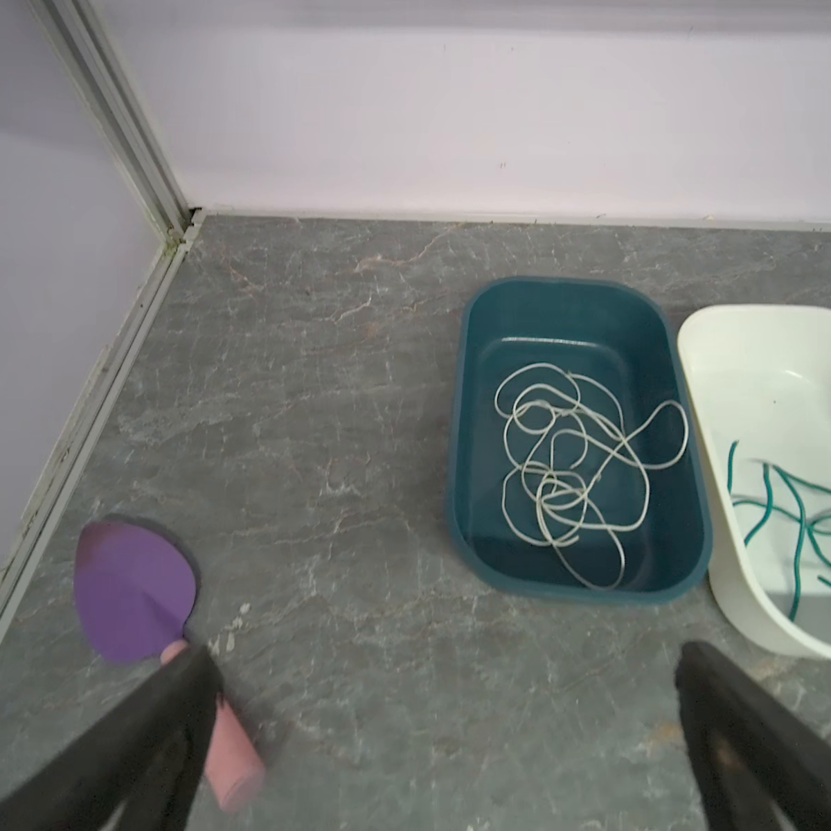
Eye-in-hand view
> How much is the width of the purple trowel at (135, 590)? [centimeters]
About 8.3 centimetres, judging by the image.
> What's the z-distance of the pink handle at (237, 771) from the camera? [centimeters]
That's 25.3 centimetres.
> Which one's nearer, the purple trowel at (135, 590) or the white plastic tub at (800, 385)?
It's the purple trowel.
